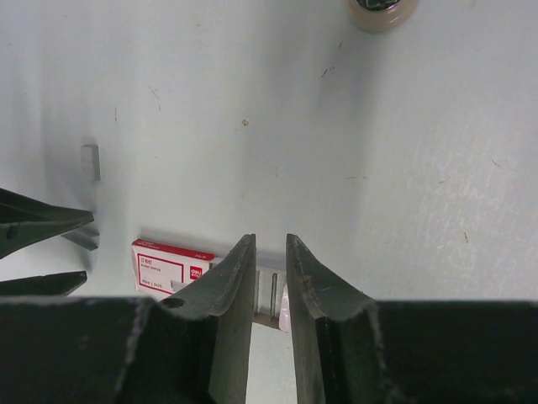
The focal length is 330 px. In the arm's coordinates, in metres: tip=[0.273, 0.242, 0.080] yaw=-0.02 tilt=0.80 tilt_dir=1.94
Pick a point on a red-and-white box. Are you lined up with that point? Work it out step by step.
Red-and-white box: at (165, 268)
Where the gripper would land, going straight down: (307, 216)
Offset right in the image ≈ -0.105 m
Offset up in the image ≈ -0.044 m
Image right, in the arm's axes = (cos(yaw), sin(yaw)) = (cos(-0.02), sin(-0.02)) = (1.000, -0.020)
Image up, in the arm's axes = (-sin(yaw), cos(yaw)) = (0.020, 1.000)
Move = offset right · image right + offset up · image up = -0.105 · (1.000, -0.020) + (-0.044) · (0.020, 1.000) = (-0.106, -0.042) m
Target = tip + move = (0.273, 0.242) + (-0.106, -0.042) = (0.167, 0.200) m
Distance to move = √((-0.106)² + (-0.042)²) = 0.114 m
Lined up (within 0.02 m)? 0.114 ≥ 0.02, so no
